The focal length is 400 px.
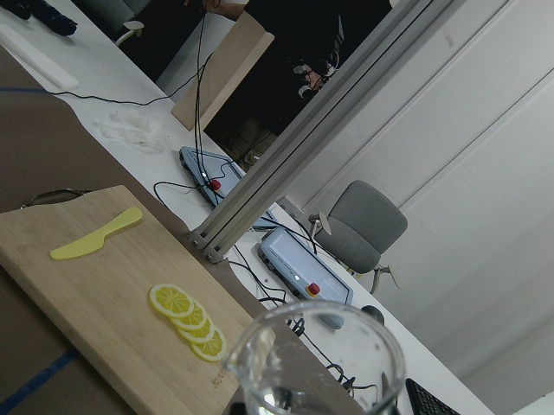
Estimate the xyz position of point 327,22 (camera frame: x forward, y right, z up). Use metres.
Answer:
(1.121, 0.139, 0.517)

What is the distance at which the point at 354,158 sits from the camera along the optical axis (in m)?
2.470

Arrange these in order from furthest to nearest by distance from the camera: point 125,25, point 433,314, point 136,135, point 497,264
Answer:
point 433,314 → point 497,264 → point 125,25 → point 136,135

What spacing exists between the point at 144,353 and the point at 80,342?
0.068 metres

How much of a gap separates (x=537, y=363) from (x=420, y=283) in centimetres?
74.7

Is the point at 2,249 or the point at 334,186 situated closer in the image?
the point at 2,249

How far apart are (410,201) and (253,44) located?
1594mm

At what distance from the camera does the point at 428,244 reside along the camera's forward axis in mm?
2492

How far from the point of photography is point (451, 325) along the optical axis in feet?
8.472

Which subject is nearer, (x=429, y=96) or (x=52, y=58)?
(x=52, y=58)

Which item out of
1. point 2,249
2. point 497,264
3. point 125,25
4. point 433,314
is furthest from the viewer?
point 433,314

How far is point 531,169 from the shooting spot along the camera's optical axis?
7.331 feet

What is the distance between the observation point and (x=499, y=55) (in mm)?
2130

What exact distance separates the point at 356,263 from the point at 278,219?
1032mm

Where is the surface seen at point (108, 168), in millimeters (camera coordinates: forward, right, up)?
(666, -282, 63)

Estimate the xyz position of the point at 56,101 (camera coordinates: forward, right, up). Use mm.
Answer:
(691, -383, 181)

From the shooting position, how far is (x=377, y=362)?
0.231 meters

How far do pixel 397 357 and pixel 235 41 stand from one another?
45.37 inches

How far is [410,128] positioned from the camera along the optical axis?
2339mm

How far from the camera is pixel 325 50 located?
1.166m

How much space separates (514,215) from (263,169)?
87.22 inches

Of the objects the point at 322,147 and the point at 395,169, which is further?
the point at 395,169

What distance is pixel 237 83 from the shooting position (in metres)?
1.288
